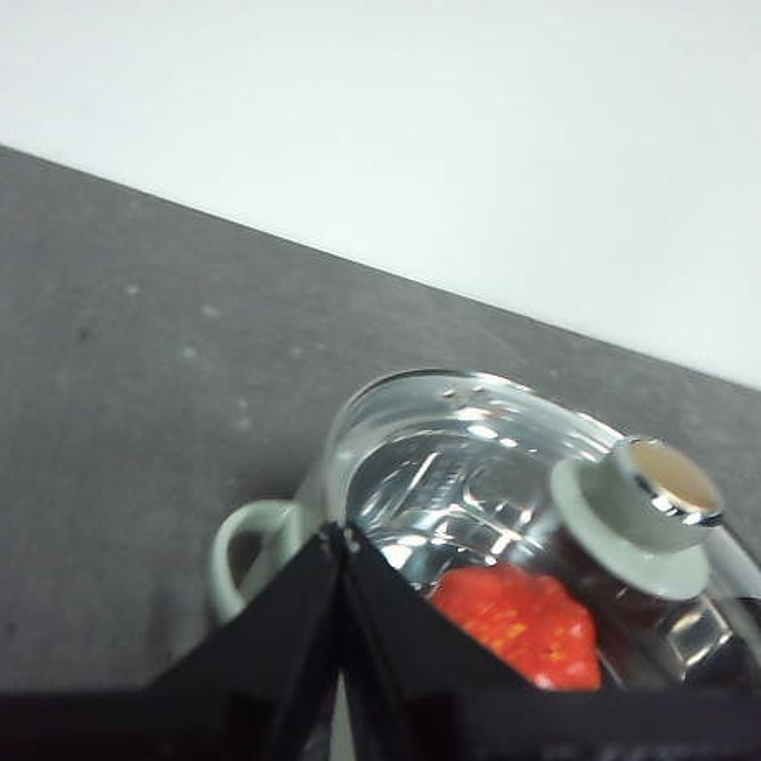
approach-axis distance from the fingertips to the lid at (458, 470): 9 inches
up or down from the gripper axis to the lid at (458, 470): down
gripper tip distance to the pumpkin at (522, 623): 8 inches
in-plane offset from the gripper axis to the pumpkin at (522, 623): 3 inches to the right / 5 inches down
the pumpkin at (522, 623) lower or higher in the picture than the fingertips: lower
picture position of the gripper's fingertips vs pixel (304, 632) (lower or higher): higher
